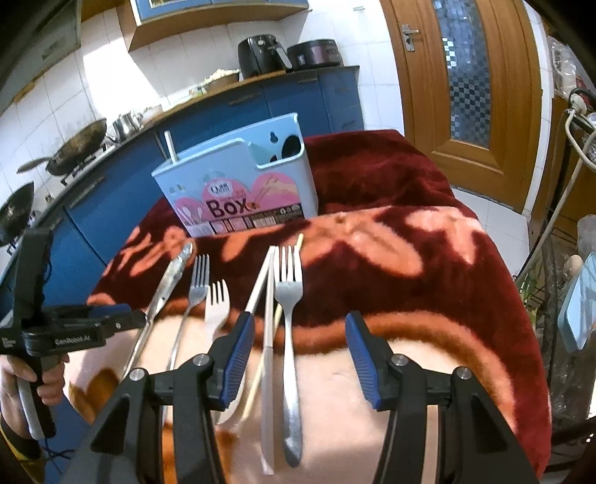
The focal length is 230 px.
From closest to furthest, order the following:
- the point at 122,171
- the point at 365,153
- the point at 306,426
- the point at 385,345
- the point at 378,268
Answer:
the point at 385,345 → the point at 306,426 → the point at 378,268 → the point at 365,153 → the point at 122,171

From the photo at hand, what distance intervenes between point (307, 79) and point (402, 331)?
3.828 ft

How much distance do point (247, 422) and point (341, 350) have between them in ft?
0.26

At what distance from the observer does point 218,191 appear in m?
0.24

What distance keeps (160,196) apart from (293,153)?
1.981ft

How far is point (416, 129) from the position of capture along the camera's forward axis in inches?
43.36

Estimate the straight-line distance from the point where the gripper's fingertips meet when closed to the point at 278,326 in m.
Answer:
0.04

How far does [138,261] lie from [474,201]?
5.065 feet

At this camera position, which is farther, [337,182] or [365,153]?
[365,153]

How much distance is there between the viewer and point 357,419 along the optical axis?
106mm

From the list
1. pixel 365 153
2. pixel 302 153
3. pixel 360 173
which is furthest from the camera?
pixel 365 153

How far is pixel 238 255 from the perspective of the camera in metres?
0.24

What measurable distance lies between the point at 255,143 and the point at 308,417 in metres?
0.28

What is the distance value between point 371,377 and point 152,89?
1.38 m

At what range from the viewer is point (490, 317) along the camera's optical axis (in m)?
0.12

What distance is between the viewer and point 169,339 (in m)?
0.18

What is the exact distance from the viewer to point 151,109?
2.100ft

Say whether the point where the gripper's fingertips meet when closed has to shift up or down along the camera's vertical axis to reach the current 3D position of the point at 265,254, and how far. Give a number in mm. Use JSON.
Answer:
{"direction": "up", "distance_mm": 41}

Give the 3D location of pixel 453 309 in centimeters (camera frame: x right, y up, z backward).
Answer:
(11.2, -3.7, -13.5)

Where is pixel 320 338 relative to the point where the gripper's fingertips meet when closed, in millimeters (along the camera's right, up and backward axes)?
(14, -19, -22)

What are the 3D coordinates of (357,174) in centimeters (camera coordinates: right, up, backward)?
(8.2, 11.9, -30.0)

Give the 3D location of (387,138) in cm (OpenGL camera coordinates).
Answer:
(17.2, 23.2, -37.4)

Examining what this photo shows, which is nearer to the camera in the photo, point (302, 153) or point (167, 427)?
point (167, 427)

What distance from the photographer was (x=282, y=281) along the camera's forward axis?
0.19 m

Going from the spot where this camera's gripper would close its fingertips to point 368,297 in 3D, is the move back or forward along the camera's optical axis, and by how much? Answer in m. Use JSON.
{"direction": "forward", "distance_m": 0.035}

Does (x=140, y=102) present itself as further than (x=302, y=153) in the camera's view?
Yes

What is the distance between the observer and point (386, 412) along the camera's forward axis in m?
0.10
